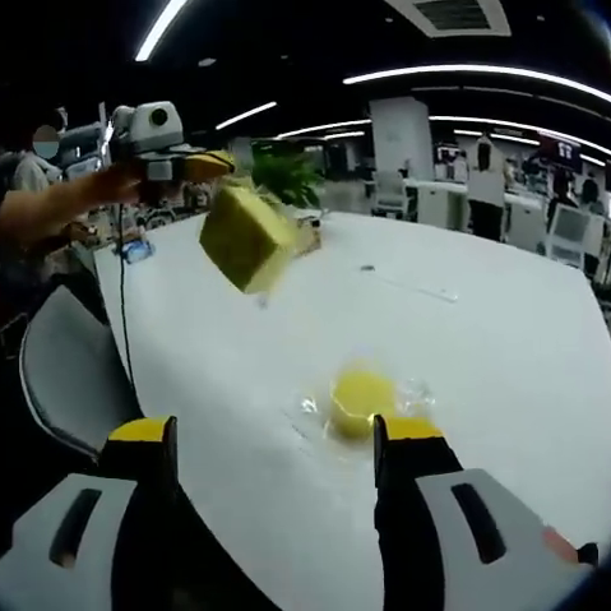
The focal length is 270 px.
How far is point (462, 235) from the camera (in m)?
0.847
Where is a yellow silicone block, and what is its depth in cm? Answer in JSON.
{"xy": [248, 237], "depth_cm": 22.2}
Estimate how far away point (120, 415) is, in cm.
31.0
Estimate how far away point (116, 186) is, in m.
0.285
